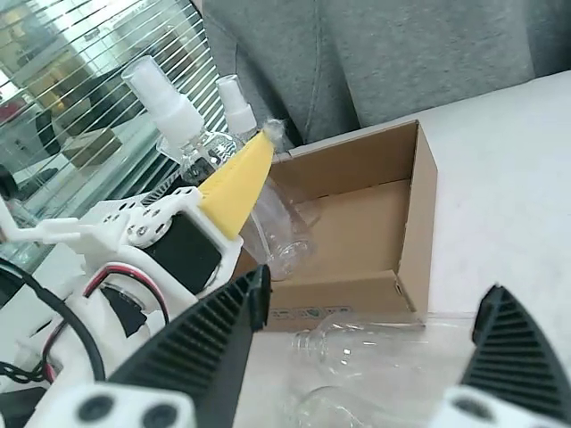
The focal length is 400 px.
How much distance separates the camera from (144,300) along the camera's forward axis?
0.549ft

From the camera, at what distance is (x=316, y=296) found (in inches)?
9.40

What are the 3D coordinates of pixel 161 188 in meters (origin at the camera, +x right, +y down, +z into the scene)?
(-0.075, -0.015, 0.229)

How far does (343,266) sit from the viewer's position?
305mm

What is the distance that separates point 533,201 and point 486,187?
0.036 m

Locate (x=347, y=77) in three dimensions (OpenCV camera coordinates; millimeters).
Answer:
(55, -142, 416)

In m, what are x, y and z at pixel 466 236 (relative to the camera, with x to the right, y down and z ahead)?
(0.115, 0.015, 0.270)

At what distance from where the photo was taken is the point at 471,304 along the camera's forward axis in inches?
9.14

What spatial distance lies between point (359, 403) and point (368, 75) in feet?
1.002

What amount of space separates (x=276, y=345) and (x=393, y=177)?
0.553 ft

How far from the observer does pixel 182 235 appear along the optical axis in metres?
0.179

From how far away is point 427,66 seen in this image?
0.378 metres

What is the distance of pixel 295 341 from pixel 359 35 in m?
0.286

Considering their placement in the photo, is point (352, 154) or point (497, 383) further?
point (352, 154)

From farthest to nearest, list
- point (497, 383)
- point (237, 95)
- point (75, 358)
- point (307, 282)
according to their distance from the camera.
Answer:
point (237, 95) > point (307, 282) > point (75, 358) > point (497, 383)

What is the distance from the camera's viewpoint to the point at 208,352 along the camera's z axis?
0.093 metres

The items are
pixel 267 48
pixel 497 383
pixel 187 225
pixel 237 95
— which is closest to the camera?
pixel 497 383

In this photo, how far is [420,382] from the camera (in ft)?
0.704

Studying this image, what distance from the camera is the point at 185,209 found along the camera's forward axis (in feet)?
0.586

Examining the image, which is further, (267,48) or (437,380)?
(267,48)

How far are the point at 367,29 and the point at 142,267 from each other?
0.315 meters

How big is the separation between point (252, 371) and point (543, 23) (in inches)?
15.09

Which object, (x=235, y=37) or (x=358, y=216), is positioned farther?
(x=235, y=37)
